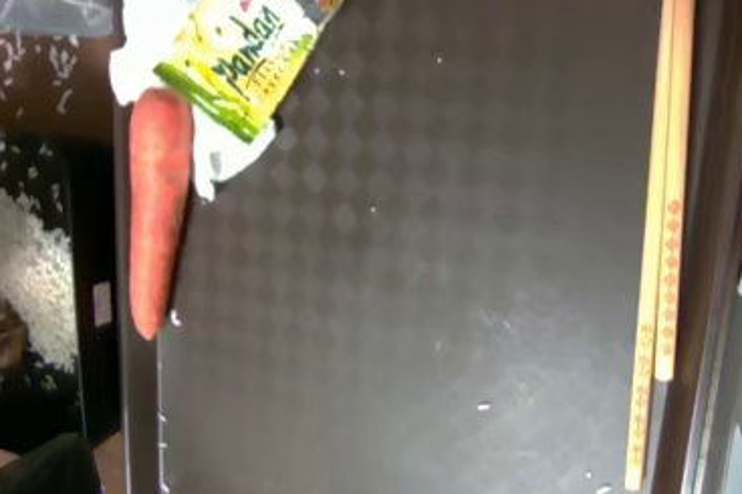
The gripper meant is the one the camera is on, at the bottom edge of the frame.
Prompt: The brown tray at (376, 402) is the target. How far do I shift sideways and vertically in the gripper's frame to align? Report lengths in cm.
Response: 3.2 centimetres to the left; 12.9 centimetres down

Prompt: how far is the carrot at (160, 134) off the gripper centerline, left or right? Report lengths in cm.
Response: 13.6 centimetres to the left

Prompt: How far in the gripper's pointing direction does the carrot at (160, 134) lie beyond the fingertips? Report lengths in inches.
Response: approx. 9.3 inches

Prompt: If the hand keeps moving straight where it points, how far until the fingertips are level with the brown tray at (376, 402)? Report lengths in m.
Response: approx. 0.187 metres

